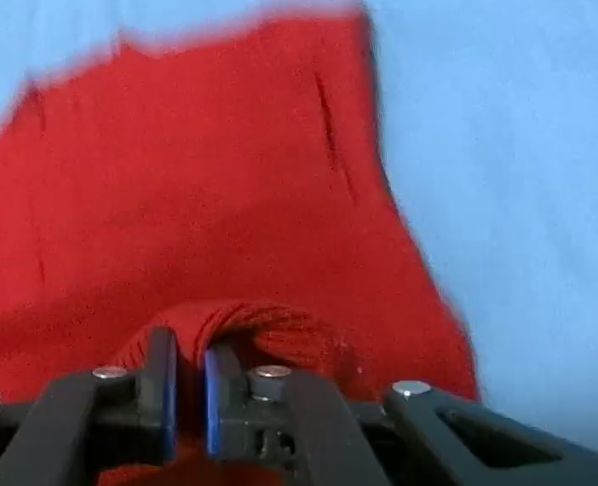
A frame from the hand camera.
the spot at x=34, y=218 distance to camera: 43.0 centimetres
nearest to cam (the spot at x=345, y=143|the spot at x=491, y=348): the spot at x=491, y=348
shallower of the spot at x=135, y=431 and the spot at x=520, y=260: the spot at x=135, y=431
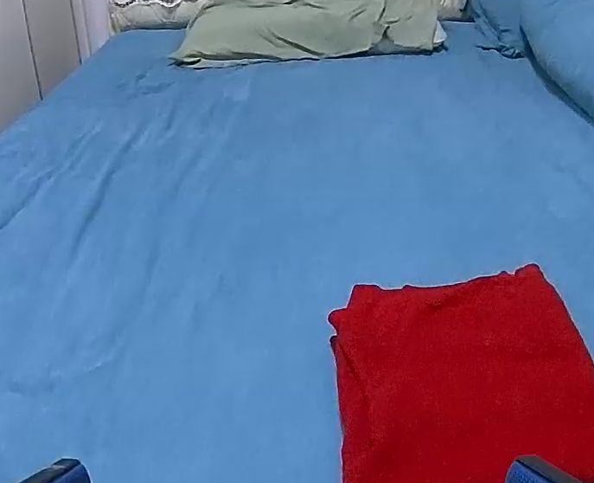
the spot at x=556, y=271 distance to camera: 68.2 centimetres
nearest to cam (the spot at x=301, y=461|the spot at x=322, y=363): the spot at x=301, y=461
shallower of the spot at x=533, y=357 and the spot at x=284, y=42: the spot at x=533, y=357
